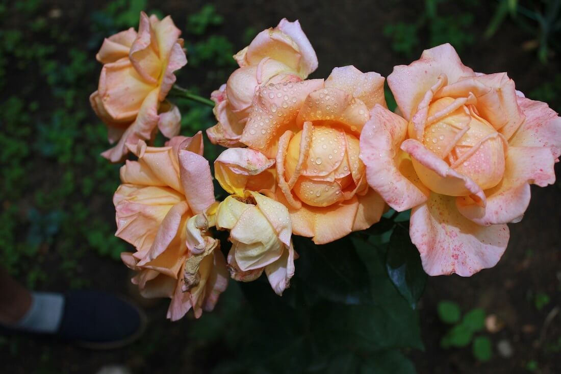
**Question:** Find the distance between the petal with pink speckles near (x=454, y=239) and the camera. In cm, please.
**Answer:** Estimated at 40.5 centimetres.

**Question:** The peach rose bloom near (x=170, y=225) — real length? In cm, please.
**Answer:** 9.7 centimetres end to end.

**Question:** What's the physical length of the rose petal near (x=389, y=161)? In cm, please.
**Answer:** About 5.6 centimetres.

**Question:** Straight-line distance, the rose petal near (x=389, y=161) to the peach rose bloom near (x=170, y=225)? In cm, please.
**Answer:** Somewhere around 12.6 centimetres.

